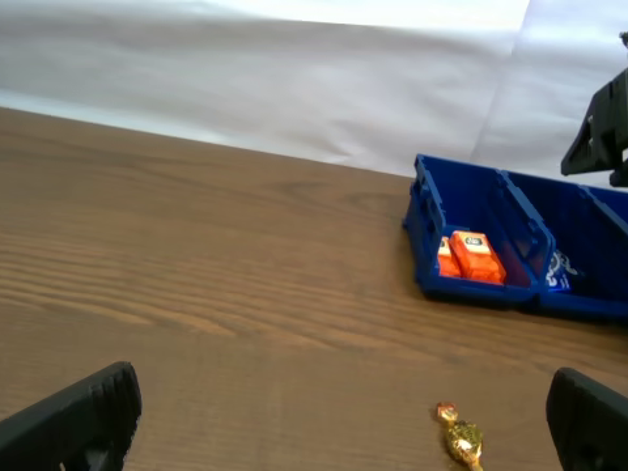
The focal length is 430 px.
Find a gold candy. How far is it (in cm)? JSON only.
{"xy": [465, 437], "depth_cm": 26.3}
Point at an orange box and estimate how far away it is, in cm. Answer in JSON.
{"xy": [479, 262], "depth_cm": 40.1}
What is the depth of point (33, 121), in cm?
54.5
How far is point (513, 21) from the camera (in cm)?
49.1
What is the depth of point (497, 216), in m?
0.444
